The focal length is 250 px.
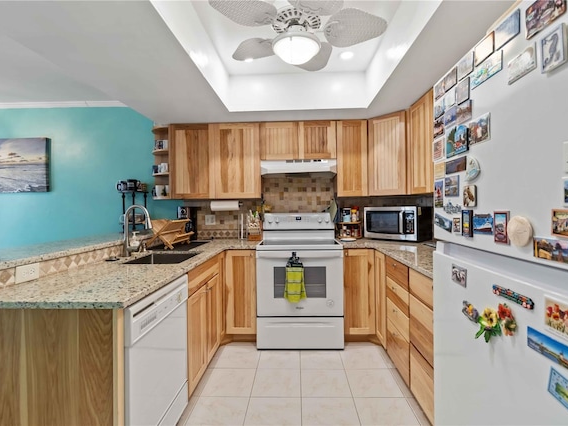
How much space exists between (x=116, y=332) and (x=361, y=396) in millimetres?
1575

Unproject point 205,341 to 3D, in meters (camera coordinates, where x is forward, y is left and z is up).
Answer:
(1.90, 0.59, -0.96)

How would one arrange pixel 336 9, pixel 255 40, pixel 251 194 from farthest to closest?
pixel 251 194 > pixel 255 40 > pixel 336 9

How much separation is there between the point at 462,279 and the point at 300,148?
209cm

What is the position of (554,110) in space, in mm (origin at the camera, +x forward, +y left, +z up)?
(538, -576, 218)

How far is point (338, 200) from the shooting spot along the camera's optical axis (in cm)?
296

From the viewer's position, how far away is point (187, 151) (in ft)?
8.95

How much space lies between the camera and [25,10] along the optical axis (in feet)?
3.84

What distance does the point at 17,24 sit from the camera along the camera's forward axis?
125cm

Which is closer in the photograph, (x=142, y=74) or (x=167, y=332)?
(x=167, y=332)

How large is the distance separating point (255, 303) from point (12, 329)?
1610mm

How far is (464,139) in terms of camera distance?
0.84 metres

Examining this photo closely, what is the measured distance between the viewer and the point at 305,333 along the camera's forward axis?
88.5 inches

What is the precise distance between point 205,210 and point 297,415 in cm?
219

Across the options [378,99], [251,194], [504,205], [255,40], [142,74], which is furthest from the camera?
[251,194]

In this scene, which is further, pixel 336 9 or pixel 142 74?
pixel 142 74

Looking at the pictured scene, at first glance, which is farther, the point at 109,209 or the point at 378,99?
the point at 109,209

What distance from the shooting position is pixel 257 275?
230cm

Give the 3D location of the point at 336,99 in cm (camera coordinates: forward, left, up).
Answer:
(239, -50, 107)

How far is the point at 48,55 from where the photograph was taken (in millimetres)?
1513

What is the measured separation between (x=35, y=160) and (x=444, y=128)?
413 centimetres

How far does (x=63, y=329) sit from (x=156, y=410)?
59cm

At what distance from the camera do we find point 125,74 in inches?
68.3
